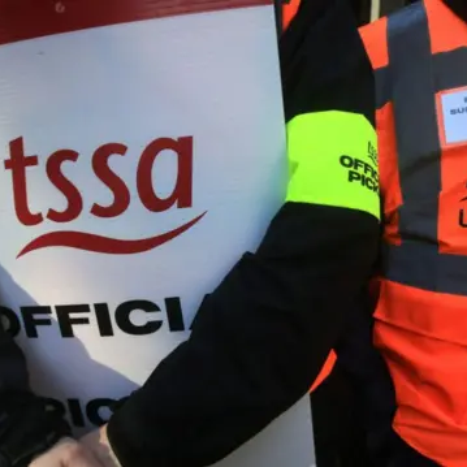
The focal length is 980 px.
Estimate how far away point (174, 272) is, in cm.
113.1
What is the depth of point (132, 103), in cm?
108.0
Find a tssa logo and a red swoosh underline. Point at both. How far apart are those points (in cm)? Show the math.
Tssa logo: pixel (111, 184), depth: about 110.3 cm
Red swoosh underline: pixel (104, 241), depth: about 112.1 cm
Gap in the image plane: about 6.5 cm
Depth gap = 112.1 - 110.3 = 1.8 cm
Distance = sqrt(gap in the image plane^2 + depth gap^2) = sqrt(6.5^2 + 1.8^2) = 6.7 cm
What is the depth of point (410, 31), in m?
1.32
